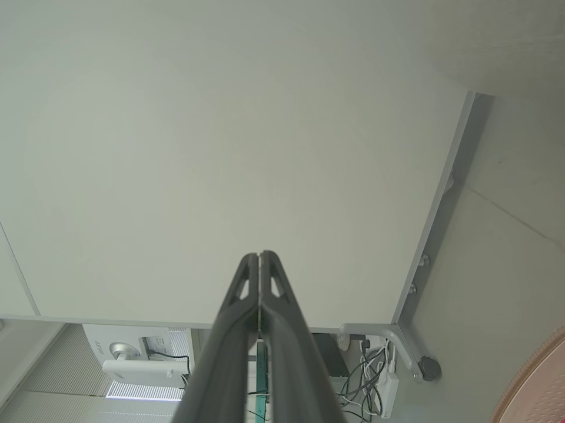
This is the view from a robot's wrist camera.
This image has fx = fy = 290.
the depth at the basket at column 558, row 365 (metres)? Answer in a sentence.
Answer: The depth of the basket at column 558, row 365 is 0.363 m.
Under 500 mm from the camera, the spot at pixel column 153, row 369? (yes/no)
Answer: no
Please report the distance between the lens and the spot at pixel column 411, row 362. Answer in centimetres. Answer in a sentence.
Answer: Measured from the camera, the spot at pixel column 411, row 362 is 80.9 cm away.
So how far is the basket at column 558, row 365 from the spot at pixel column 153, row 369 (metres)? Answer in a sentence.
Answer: The distance of the basket at column 558, row 365 from the spot at pixel column 153, row 369 is about 1.196 m.
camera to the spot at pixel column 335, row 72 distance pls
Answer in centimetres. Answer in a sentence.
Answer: The spot at pixel column 335, row 72 appears at a camera distance of 61.2 cm.
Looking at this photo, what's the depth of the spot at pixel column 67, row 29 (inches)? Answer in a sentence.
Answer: The spot at pixel column 67, row 29 appears at a camera distance of 20.9 in.
